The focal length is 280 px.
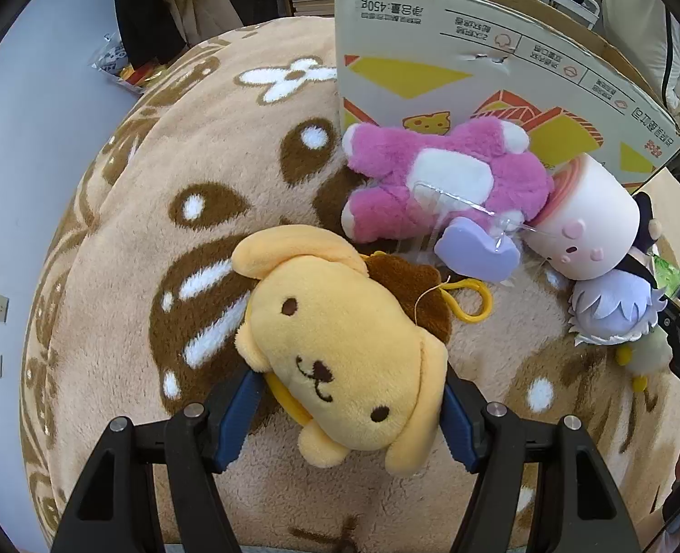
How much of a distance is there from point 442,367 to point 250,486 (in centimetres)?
13.4

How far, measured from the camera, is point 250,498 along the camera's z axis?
12.3cm

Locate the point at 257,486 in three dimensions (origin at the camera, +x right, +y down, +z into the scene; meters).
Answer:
(-0.049, 0.123, 0.126)

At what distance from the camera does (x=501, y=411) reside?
6.7 centimetres

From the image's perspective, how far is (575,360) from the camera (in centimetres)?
13.1

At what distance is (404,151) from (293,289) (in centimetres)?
8.3

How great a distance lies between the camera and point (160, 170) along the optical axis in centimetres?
18.0

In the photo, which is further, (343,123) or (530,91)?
(343,123)

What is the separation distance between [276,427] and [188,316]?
8.1cm

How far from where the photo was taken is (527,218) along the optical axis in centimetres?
12.1

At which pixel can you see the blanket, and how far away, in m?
(136, 203), 0.173 m

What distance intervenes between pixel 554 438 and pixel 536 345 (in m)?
0.100

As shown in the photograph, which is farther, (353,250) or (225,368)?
(225,368)

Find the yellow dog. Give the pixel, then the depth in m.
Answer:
(340, 362), 0.083 m

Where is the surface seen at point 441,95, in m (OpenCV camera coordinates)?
(0.052, -0.094, 0.116)

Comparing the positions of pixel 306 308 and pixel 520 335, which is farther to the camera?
pixel 520 335

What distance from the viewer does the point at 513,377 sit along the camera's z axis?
13.4cm

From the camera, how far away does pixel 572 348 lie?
134 mm

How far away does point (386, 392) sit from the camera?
8.1 centimetres
